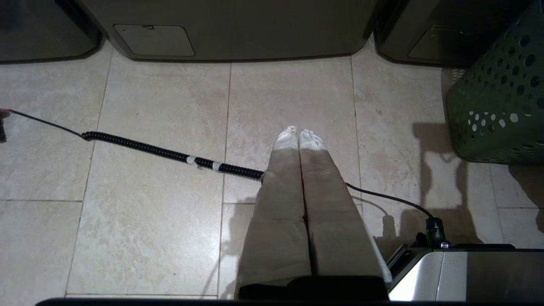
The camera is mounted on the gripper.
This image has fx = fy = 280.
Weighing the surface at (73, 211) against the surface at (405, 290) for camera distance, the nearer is the surface at (405, 290).
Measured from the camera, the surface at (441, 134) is 71 cm away.
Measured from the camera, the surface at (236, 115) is 72 cm away.
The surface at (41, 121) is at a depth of 71 cm.
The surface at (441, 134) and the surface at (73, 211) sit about 92 cm from each other.
